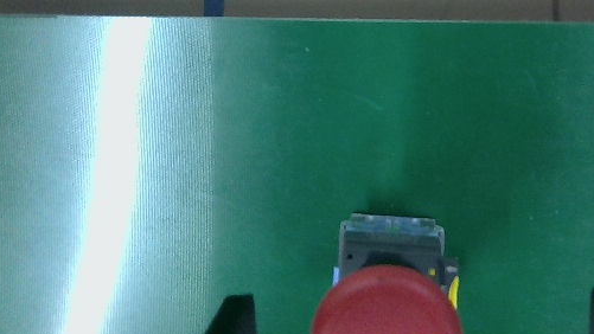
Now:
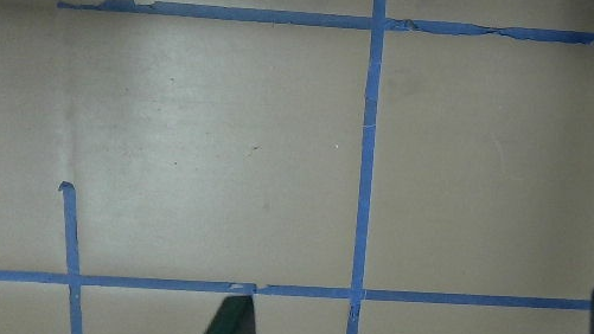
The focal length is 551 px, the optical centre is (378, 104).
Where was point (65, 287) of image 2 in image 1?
out of view
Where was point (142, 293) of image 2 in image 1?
out of view
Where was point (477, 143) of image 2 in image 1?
out of view
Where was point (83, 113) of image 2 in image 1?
out of view
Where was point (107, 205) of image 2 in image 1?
out of view
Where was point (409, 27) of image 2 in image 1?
out of view
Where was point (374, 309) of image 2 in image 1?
out of view
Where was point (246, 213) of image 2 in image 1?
out of view
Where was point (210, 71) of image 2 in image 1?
out of view
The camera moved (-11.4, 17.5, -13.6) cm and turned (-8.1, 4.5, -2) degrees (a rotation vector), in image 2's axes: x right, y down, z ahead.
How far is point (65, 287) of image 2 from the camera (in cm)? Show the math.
Same point in image 1: out of view, so can't triangulate
Depth by eye ≈ 47.9 cm
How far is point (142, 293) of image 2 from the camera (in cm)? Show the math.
Same point in image 1: out of view, so can't triangulate
Depth by eye ≈ 48.3 cm
